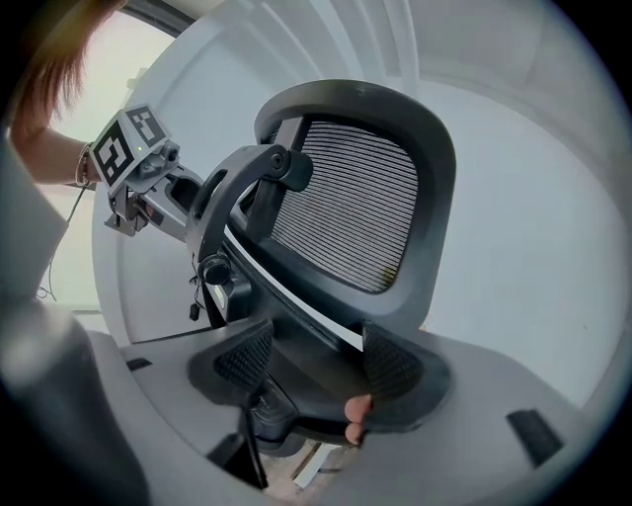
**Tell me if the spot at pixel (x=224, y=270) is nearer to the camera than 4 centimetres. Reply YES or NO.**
NO

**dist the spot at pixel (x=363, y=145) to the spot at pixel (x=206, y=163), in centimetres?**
64 centimetres

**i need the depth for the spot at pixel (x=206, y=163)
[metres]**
0.46 metres

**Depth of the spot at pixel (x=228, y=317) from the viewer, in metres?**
0.10 metres

